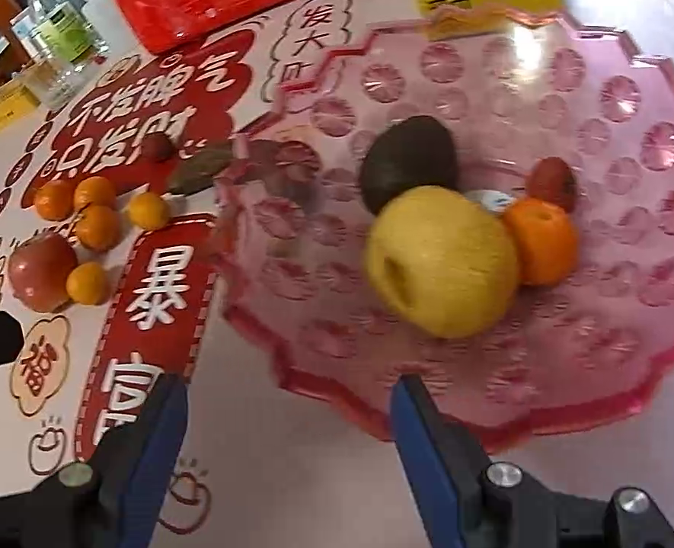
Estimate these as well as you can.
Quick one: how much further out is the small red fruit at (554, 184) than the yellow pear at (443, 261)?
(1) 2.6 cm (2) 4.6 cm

2

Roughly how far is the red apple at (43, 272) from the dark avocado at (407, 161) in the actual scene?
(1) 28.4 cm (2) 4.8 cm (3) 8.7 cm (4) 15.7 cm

1

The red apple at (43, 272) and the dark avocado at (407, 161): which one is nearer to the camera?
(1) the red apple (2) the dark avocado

2

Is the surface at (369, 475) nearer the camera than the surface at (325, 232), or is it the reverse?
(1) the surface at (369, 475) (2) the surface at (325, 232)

1

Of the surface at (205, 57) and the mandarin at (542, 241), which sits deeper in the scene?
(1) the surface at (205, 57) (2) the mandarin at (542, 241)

1

